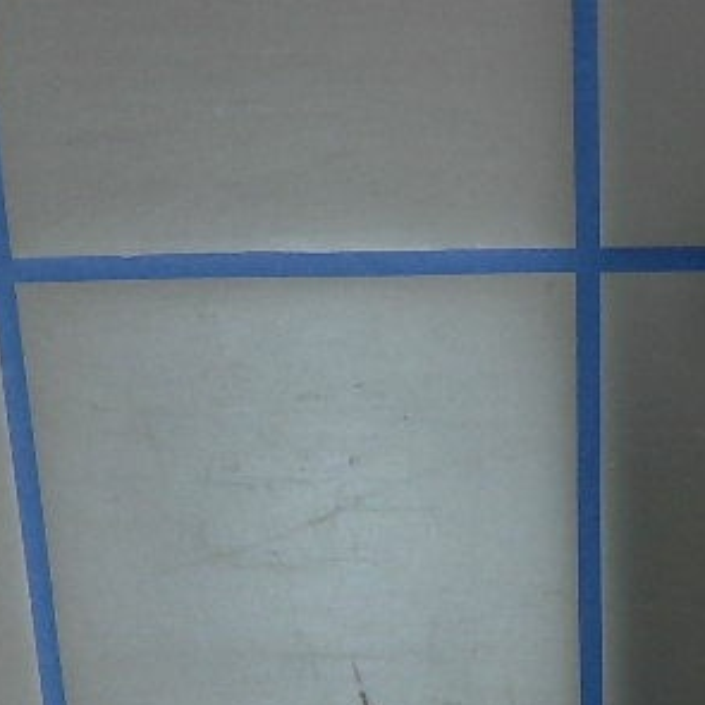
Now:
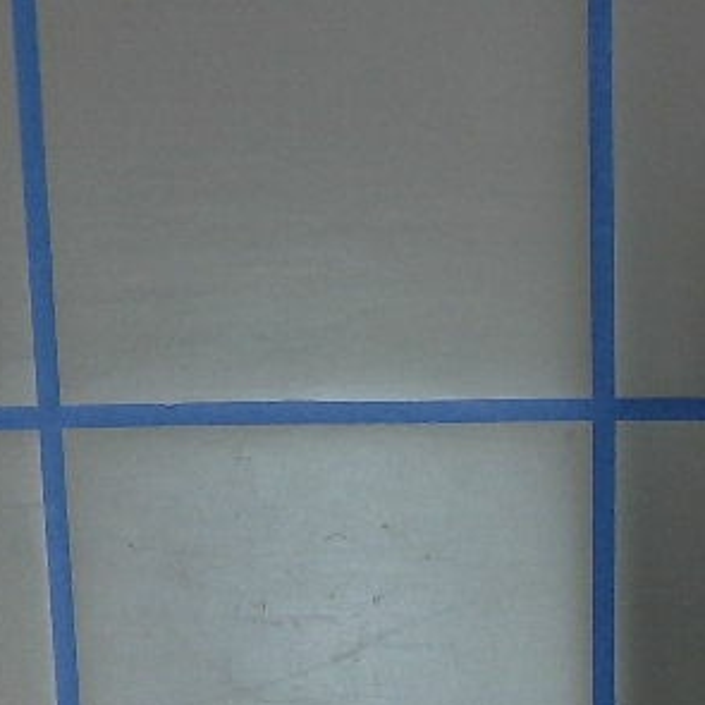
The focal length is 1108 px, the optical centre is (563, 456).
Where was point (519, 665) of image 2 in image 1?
[502, 528]
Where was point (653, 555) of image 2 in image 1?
[640, 414]
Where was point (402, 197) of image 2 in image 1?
[369, 26]
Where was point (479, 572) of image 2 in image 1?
[459, 432]
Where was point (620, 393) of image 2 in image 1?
[605, 242]
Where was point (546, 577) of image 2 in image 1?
[529, 437]
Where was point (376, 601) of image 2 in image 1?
[353, 463]
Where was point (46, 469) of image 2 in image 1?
[1, 327]
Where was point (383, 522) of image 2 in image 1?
[358, 380]
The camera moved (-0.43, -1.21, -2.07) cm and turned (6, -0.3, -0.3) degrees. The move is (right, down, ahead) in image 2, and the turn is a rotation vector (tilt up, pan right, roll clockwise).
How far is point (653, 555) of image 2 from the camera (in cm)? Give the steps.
Match in image 1: (640, 414)
Lens distortion: small
Without the rotation = (640, 414) rotated by (-6, 0.3, 0.3) degrees = (646, 531)
Shift in y = 531 − 555 = -24 px
Pixels from centre = 531 − 456 = 75 px
Depth = (focal length × move down − pixels from centre × move ahead) / shift = (1108 × (-1.21) − 75 × (-2.07)) / (-24) = (-1340.68 − (-155.25)) / (-24) = -1185.43 / (-24) = 49.4 cm
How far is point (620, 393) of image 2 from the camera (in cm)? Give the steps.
Match in image 1: (605, 242)
Lens distortion: small
Without the rotation = (605, 242) rotated by (-6, 0.3, 0.3) degrees = (611, 361)
Shift in y = 361 − 393 = -32 px
Pixels from centre = 361 − 456 = -95 px
Depth = (focal length × move down − pixels from centre × move ahead) / shift = (1108 × (-1.21) − (-95) × (-2.07)) / (-32) = (-1340.68 − 196.65) / (-32) = -1537.33 / (-32) = 48.0 cm
